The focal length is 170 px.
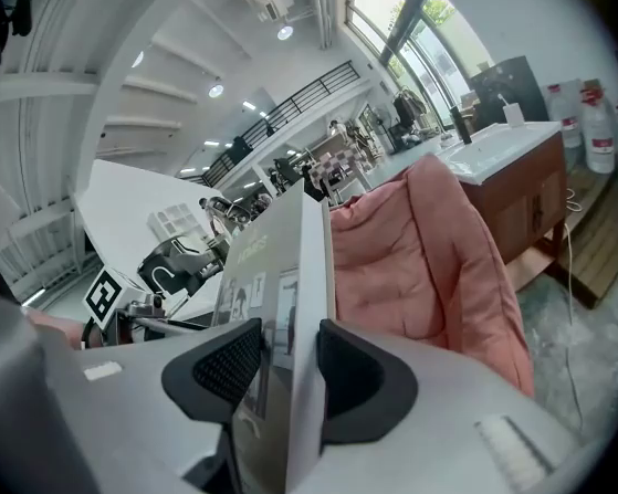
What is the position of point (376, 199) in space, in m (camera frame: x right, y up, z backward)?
(0.216, 0.148, -0.504)

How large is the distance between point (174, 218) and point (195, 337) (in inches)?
148.22

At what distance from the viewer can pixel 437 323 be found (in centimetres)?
41.4

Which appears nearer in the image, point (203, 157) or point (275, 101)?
point (275, 101)

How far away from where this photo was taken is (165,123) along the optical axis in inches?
145.79

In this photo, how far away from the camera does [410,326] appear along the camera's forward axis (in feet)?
1.53

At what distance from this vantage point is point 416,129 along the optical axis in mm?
3417

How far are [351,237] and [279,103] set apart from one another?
22.120 feet

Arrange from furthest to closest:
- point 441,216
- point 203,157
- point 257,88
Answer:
point 203,157, point 257,88, point 441,216

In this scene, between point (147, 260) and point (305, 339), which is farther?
point (147, 260)

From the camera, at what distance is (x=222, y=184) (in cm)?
599.4

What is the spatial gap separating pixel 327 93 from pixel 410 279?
659.7cm

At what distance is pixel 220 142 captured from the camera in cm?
594.9

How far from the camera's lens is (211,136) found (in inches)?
216.93

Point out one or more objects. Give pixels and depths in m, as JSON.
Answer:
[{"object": "pink sofa", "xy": [416, 259], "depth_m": 0.480}]

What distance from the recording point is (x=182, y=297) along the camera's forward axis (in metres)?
1.20

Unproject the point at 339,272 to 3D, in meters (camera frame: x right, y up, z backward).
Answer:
(0.117, -0.096, -0.625)

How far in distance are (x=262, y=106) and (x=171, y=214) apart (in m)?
5.50
